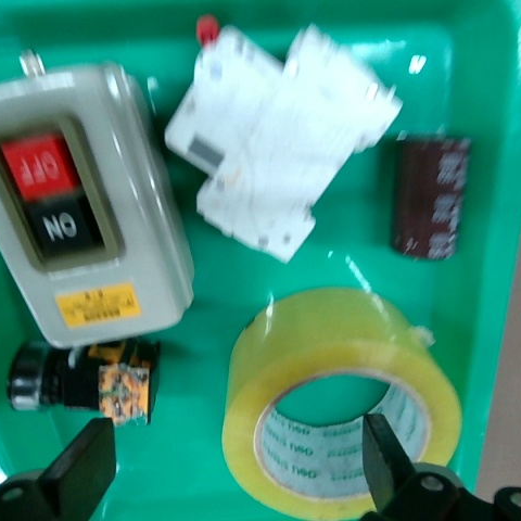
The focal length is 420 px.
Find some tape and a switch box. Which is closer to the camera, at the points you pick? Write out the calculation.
Tape: pixel (342, 403), depth ≈ 24.5 cm
Switch box: pixel (63, 231), depth ≈ 14.5 cm
Depths: 14.5 < 24.5
Closer: switch box
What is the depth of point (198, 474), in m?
0.262
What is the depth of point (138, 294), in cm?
15.9
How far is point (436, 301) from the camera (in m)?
0.216
